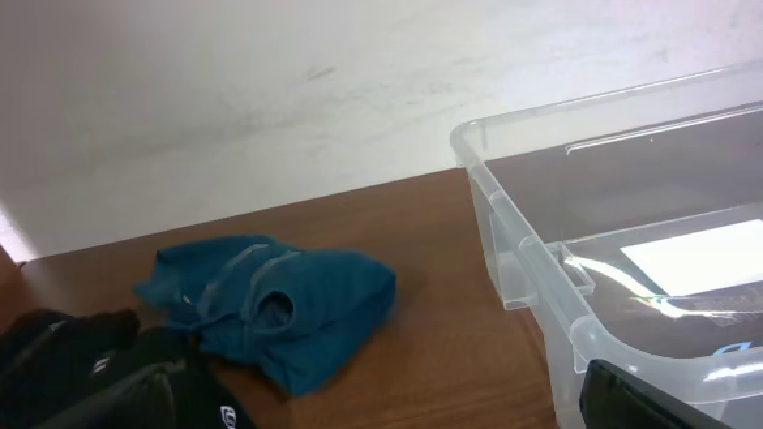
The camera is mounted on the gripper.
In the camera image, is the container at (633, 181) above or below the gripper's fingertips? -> above
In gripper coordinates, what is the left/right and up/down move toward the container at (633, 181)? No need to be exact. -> right: 229 millimetres, down: 52 millimetres
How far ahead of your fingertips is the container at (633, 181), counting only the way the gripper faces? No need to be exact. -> 296 millimetres
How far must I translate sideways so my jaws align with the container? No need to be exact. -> right: 229 millimetres
